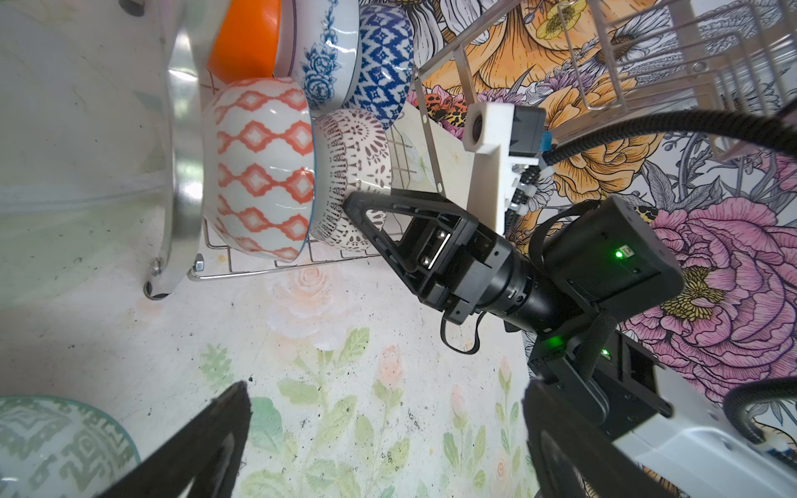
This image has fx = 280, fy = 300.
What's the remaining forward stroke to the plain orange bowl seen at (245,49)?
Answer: About 6.1 in
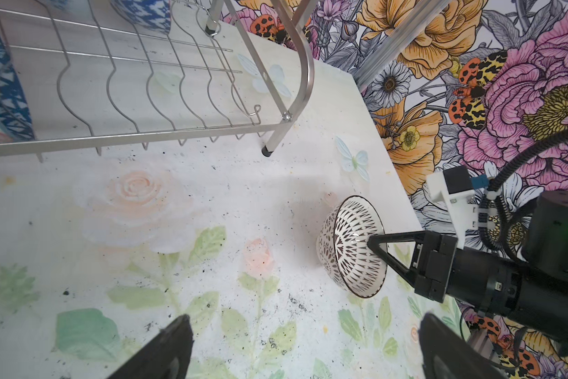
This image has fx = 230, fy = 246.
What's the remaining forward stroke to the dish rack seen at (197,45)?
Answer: About 14.9 in
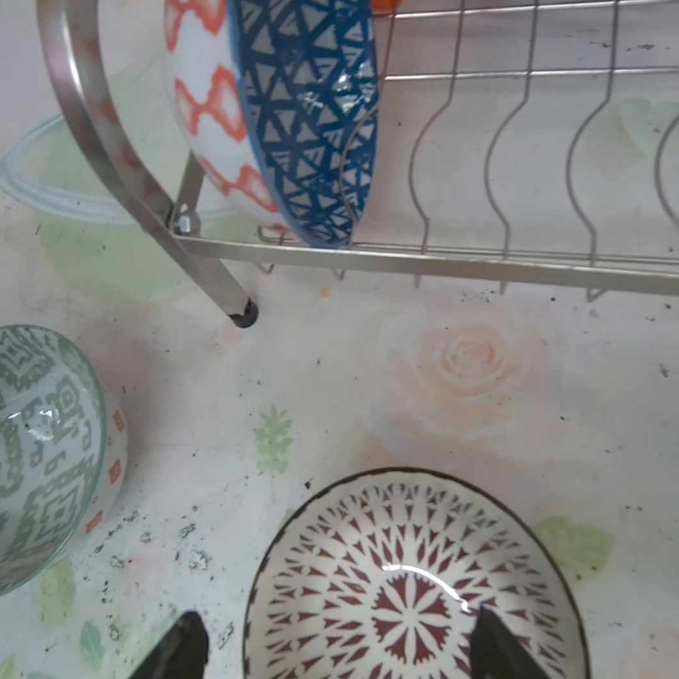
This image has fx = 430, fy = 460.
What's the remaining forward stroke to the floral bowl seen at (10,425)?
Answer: About 5.9 in
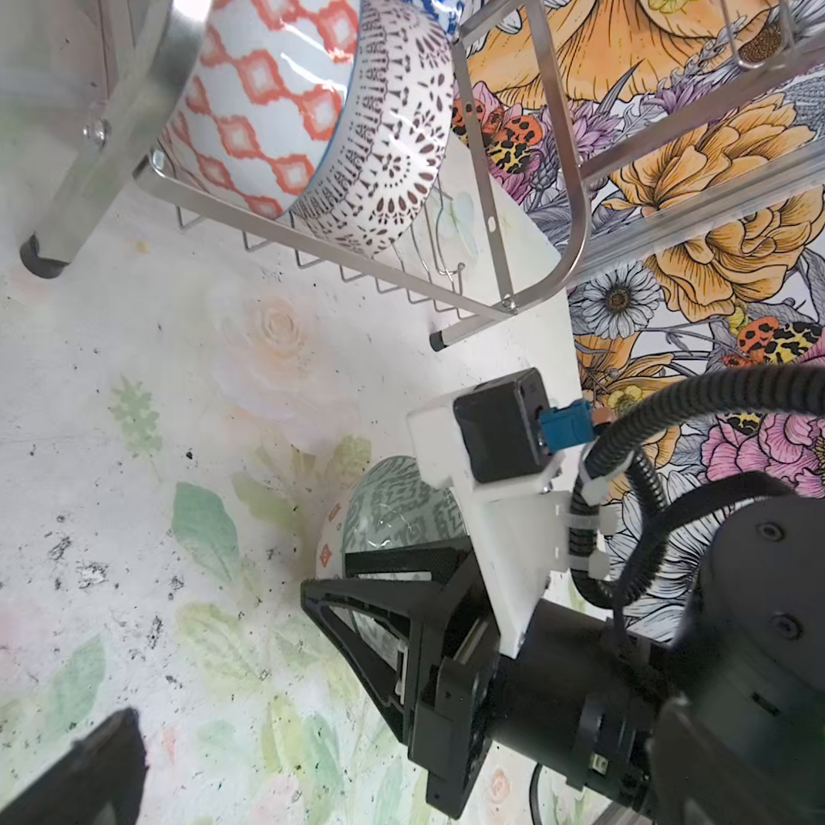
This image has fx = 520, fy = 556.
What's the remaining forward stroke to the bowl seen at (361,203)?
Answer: About 8.1 in
